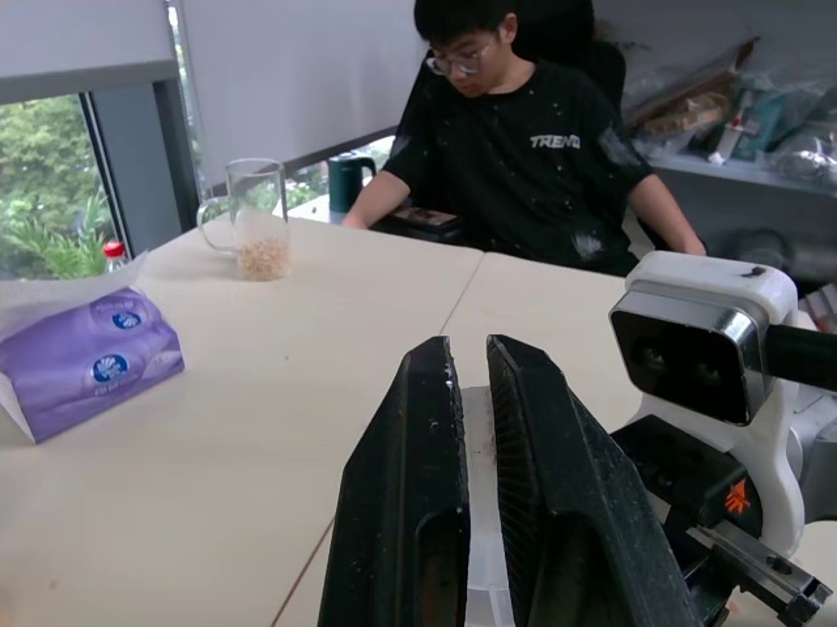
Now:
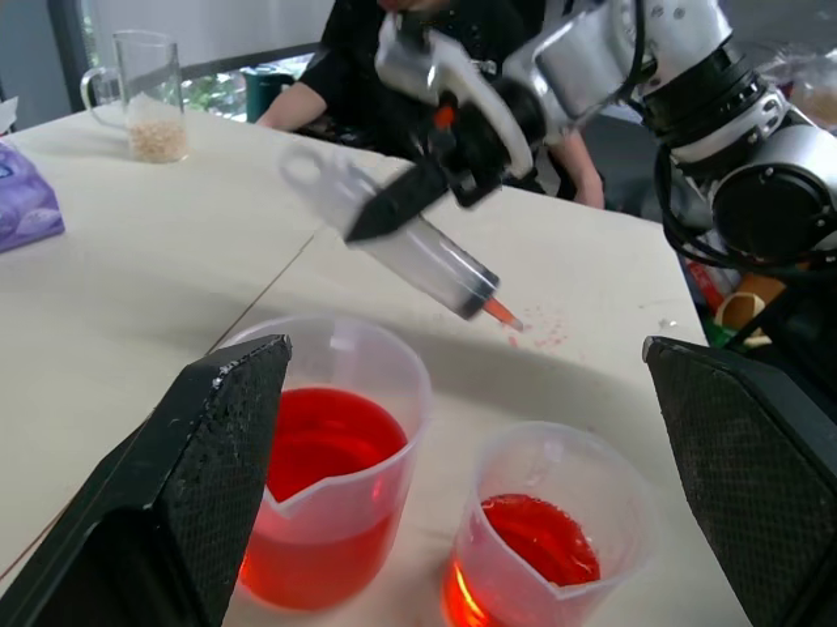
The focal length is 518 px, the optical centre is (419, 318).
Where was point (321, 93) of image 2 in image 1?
[404, 179]
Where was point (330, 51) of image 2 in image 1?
[412, 138]
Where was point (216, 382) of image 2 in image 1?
on the gripper
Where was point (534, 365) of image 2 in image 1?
hidden
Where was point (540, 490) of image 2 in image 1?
out of view
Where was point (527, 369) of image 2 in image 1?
hidden
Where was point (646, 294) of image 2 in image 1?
hidden
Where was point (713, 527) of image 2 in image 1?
on the gripper
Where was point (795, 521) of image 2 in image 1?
on the gripper
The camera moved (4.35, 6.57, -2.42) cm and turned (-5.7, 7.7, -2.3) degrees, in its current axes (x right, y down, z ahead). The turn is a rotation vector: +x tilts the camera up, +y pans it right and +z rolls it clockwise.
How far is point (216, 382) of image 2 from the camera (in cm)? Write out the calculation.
Match in image 1: it moves with the camera, so can't triangulate
Depth by eye ~ 7.1 cm
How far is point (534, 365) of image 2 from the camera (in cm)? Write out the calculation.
Match in image 1: hidden, so can't triangulate
Depth by eye ~ 39.7 cm
